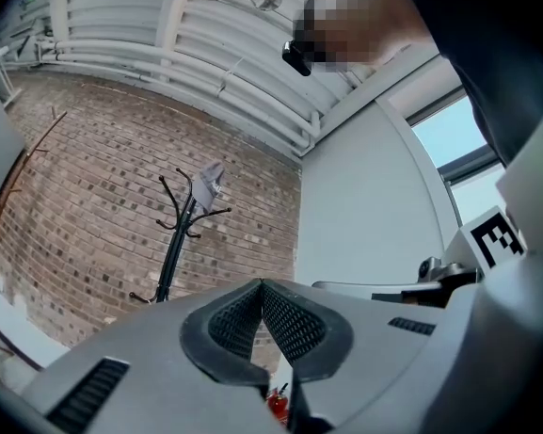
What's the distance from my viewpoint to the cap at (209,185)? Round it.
51 cm
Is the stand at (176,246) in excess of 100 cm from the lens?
no
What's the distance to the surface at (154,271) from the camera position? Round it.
65 cm
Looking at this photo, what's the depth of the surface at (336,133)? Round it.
143 cm
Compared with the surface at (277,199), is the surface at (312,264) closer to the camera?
yes
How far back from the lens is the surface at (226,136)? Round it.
119 cm
